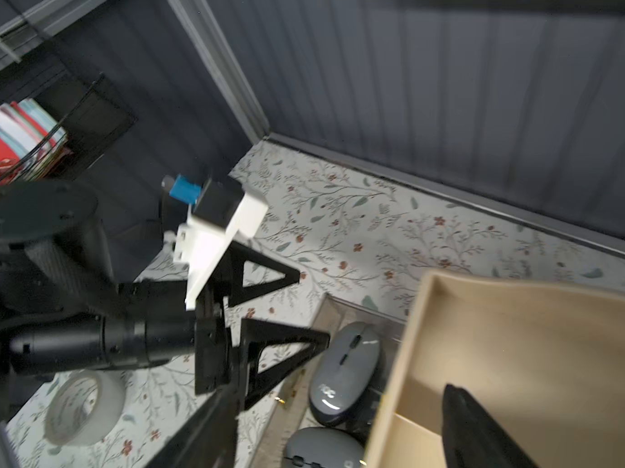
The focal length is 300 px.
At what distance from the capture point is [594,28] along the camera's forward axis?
274 mm

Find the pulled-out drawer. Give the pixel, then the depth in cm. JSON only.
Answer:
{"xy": [272, 439], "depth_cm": 31.6}

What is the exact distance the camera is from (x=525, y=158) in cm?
42.6

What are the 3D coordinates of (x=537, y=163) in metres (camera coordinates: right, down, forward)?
(0.335, -0.098, 0.418)

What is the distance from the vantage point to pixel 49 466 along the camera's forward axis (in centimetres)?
52.3

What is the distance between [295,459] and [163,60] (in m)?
0.65

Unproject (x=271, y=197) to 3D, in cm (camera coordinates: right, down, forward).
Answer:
(-8.3, -7.5, 67.0)

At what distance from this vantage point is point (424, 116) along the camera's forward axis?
48.7 centimetres

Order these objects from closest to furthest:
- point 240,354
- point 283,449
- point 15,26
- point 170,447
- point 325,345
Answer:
point 170,447 < point 240,354 < point 325,345 < point 283,449 < point 15,26

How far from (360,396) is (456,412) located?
25.4 cm

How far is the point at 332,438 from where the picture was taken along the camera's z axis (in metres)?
0.30

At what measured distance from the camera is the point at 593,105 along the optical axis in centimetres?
32.0

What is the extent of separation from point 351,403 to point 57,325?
0.25 m

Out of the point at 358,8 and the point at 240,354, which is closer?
the point at 240,354

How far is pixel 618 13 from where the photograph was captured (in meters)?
0.26

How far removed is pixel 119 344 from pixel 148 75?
21.44 inches

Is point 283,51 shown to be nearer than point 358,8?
No

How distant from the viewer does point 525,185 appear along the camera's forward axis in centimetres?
45.9
